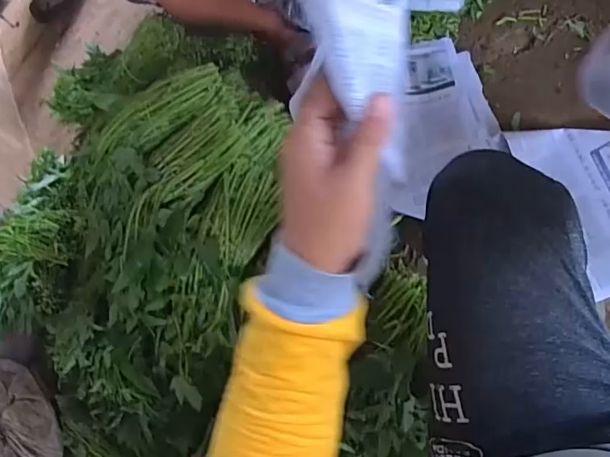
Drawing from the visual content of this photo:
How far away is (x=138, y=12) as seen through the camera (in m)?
1.636

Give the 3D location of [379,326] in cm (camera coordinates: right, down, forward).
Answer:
(10.9, 15.1, 77.2)

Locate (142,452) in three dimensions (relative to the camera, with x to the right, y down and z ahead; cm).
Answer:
(-36.5, 45.8, 94.7)

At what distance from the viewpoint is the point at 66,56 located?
5.616 ft

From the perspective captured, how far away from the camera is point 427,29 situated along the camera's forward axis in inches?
40.46

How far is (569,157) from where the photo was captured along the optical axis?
78.1 cm

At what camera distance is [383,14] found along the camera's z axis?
322 mm

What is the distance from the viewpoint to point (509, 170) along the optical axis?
438mm

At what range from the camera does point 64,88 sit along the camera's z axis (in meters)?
1.035

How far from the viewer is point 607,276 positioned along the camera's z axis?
0.714m

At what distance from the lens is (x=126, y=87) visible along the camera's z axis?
40.23 inches
